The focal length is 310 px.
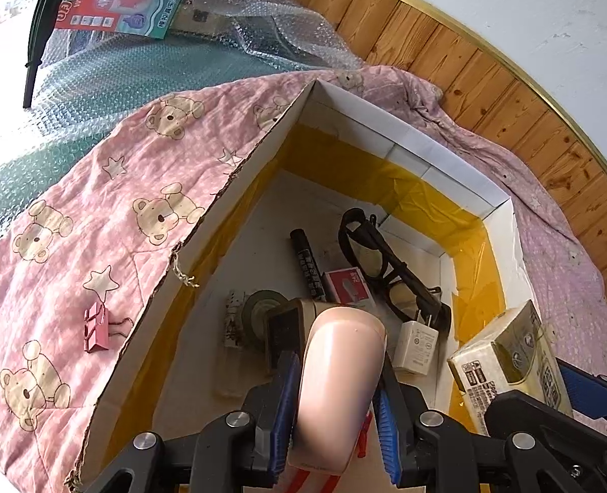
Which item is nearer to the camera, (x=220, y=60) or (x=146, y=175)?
(x=146, y=175)

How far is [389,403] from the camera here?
0.081 metres

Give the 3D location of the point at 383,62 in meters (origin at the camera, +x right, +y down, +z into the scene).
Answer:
(0.159, -0.398, 0.565)

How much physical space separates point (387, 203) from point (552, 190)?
50.3 cm

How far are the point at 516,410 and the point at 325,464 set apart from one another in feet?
0.218

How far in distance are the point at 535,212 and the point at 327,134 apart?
1.759 ft

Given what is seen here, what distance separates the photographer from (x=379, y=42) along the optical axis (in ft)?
1.770

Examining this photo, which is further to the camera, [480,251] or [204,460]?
[480,251]

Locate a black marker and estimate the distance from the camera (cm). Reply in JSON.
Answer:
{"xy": [308, 265], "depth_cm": 26.3}

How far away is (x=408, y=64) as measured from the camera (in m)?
0.541

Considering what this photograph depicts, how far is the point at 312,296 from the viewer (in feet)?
0.843

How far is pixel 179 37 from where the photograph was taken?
1.646 feet

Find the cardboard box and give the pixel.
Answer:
(212,220)

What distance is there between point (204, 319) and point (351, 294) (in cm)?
12.2

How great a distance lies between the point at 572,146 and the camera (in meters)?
0.435

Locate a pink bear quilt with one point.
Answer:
(55, 250)

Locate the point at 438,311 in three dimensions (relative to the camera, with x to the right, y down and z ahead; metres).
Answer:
(0.127, 0.060, 0.270)

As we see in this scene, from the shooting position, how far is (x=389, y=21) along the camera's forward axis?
1.637 feet

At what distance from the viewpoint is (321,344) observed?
8.8cm

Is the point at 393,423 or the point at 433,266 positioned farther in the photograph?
the point at 433,266
